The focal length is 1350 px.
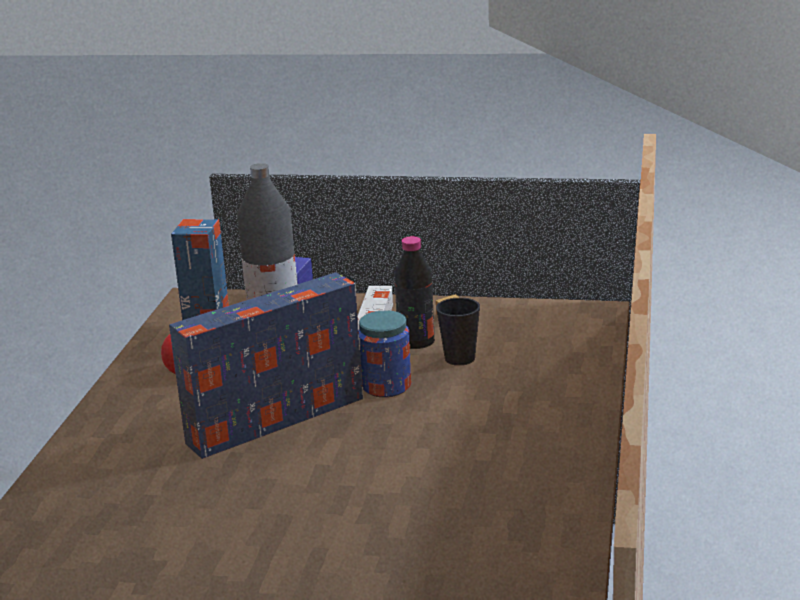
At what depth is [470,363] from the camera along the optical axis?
219.2cm

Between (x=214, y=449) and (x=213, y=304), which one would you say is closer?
(x=214, y=449)

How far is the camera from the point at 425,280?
220.5cm

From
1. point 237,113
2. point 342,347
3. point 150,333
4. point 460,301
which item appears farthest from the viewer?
point 237,113

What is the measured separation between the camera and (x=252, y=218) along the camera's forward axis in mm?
2181

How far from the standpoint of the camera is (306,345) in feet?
6.58

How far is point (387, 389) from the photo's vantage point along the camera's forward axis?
209.0cm

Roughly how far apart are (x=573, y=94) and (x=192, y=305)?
3893 mm

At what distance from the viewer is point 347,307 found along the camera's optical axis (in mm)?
2025

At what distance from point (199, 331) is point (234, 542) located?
12.15 inches

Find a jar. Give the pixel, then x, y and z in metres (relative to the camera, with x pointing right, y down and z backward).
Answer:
(384, 353), at (-0.024, 0.082, -2.064)

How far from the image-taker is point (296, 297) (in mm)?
1982

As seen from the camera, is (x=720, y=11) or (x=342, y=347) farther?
(x=720, y=11)

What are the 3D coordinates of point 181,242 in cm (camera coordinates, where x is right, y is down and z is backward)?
(-36.4, -9.6, -224.6)

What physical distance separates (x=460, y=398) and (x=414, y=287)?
219 millimetres

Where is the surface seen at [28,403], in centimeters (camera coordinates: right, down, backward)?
(-98.4, 27.4, -356.9)

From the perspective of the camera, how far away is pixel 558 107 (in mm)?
5746

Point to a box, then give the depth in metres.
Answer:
(199,266), 2.259 metres

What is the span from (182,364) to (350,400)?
294 millimetres
